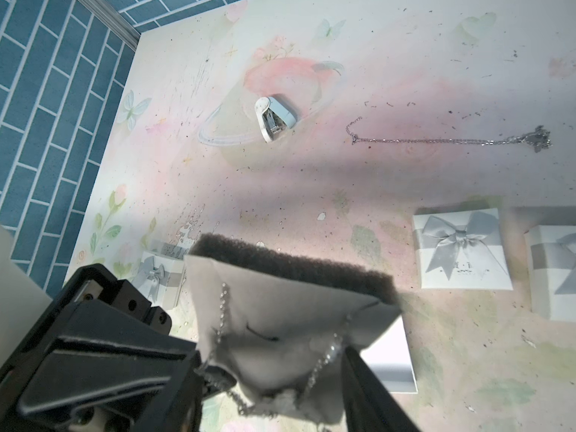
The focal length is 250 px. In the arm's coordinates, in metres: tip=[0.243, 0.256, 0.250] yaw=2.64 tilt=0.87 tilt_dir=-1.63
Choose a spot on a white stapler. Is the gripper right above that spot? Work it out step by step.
White stapler: pixel (275, 117)
Spot straight below the gripper: (360, 317)
Offset right in the picture: about -0.097 m
Offset up in the picture: about 0.273 m
Picture right, in the arm's axes = (cos(yaw), sin(yaw)) = (cos(2.64), sin(2.64)) = (-0.877, 0.481)
Picture up, in the arm's axes = (-sin(yaw), cos(yaw)) = (-0.481, -0.877)
Move = offset right * picture right + offset up * picture up = -0.097 * (-0.877, 0.481) + 0.273 * (-0.481, -0.877) = (-0.046, -0.286) m
Target = tip + move = (0.243, 0.256) + (-0.046, -0.286) = (0.197, -0.030) m
Distance to move = sqrt((-0.046)^2 + (-0.286)^2) = 0.290 m
Lined up (within 0.02 m)? 0.290 >= 0.02, so no
